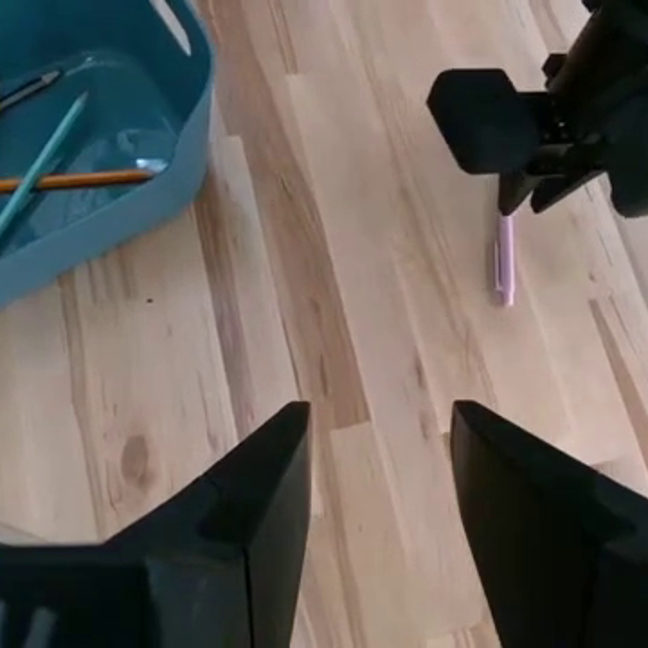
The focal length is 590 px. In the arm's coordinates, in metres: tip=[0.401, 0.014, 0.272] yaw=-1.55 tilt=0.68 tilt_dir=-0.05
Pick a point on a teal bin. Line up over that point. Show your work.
Teal bin: pixel (18, 270)
Going straight down, the gripper lands at: (322, 492)
Gap right in the picture ≈ -0.177 m
Gap up in the picture ≈ 0.117 m
Picture right, in the arm's axes = (cos(yaw), sin(yaw)) = (cos(-1.55), sin(-1.55)) = (0.021, -1.000)
Picture up, in the arm's axes = (-sin(yaw), cos(yaw)) = (1.000, 0.021)
Move = gap right * picture right + gap up * picture up = -0.177 * (0.021, -1.000) + 0.117 * (1.000, 0.021) = (0.113, 0.179) m
New position = tip + move = (0.401, 0.014) + (0.113, 0.179) = (0.514, 0.193) m
Distance to move = sqrt(0.113^2 + 0.179^2) = 0.212 m
Lined up to begin with (within 0.02 m)? 0.212 >= 0.02, so no
